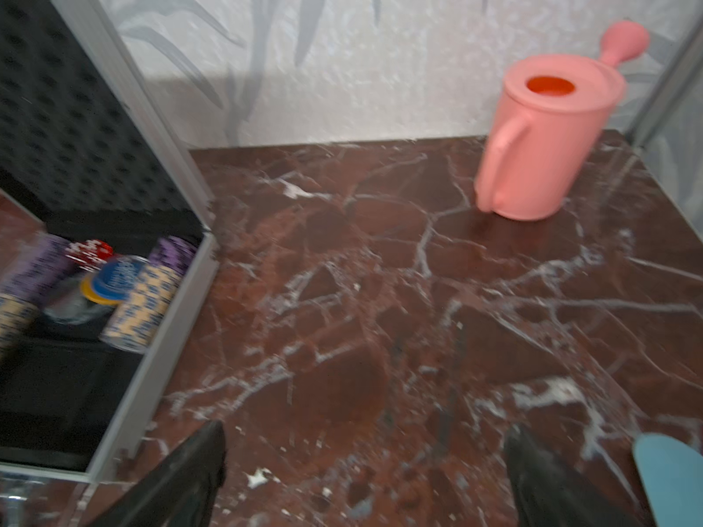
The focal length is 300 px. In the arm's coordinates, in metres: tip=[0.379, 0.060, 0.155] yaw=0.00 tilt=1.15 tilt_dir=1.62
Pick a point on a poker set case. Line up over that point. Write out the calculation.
Poker set case: pixel (57, 125)
Spot straight below the gripper: (380, 483)
Offset right in the image ≈ -0.264 m
Offset up in the image ≈ 0.224 m
Image right, in the arm's axes = (cos(yaw), sin(yaw)) = (cos(0.00), sin(0.00)) = (1.000, 0.000)
Image up, in the arm's axes = (-sin(yaw), cos(yaw)) = (0.000, 1.000)
Move = offset right × image right + offset up × image up = -0.264 × (1.000, 0.000) + 0.224 × (0.000, 1.000) = (-0.264, 0.224) m
Goal = tip + move = (0.379, 0.060) + (-0.264, 0.224) = (0.115, 0.284) m
Distance to move = √((-0.264)² + 0.224²) = 0.346 m
Already lined up (within 0.02 m)? 0.346 ≥ 0.02, so no
